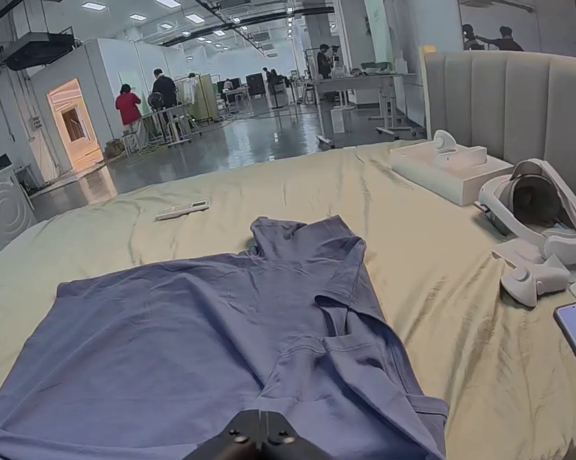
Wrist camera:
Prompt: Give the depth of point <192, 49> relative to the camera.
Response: 6436 millimeters.

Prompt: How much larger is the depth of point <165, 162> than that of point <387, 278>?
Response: 3912 millimeters.

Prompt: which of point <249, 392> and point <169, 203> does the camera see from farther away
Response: Point <169, 203>.

